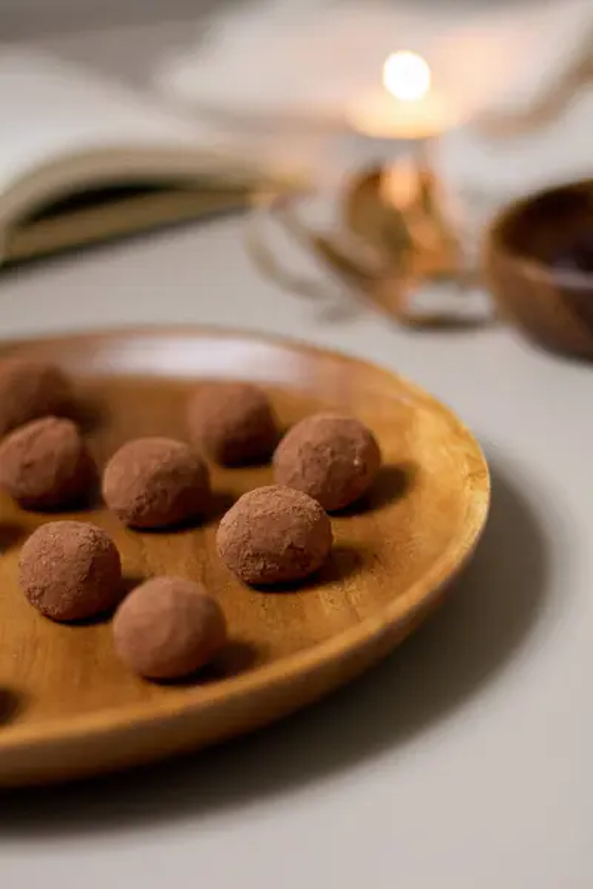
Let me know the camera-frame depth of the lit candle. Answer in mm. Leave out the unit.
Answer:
775
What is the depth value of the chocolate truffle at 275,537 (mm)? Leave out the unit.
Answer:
432
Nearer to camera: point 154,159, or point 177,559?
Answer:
point 177,559
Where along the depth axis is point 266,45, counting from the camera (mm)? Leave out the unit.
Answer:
881
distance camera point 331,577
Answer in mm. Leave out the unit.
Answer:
439
